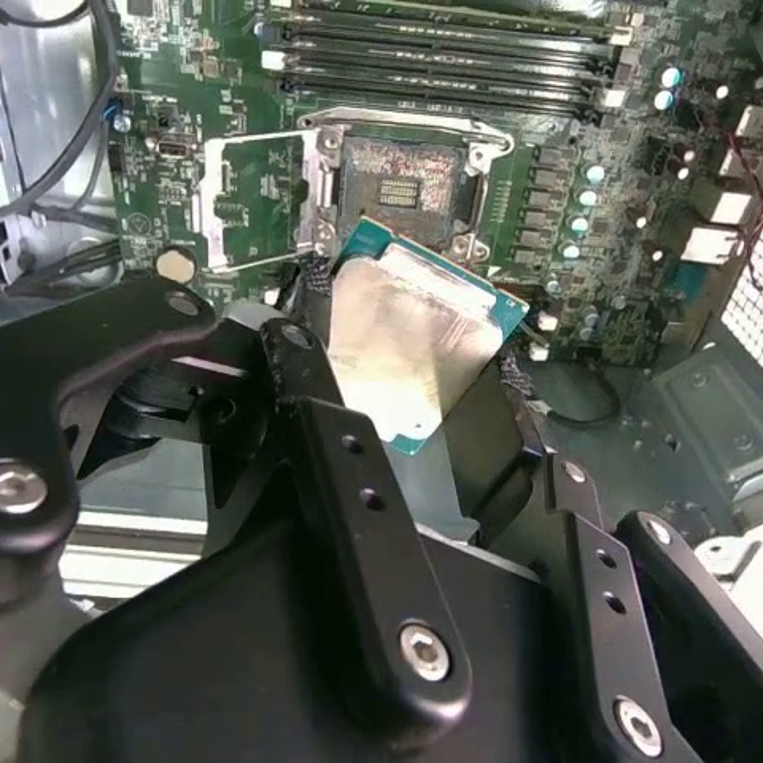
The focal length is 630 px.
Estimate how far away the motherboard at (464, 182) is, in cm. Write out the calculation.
Actual span ≈ 30.0 cm
Endpoints: (115, 182), (743, 182)
Span in the image = 743 - 115 = 628 px
Depth = focal length × actual span / span in the image = 630 × 30.0 / 628 = 30.1 cm
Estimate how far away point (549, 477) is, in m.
0.114
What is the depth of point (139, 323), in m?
0.093
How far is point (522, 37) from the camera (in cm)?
27.1
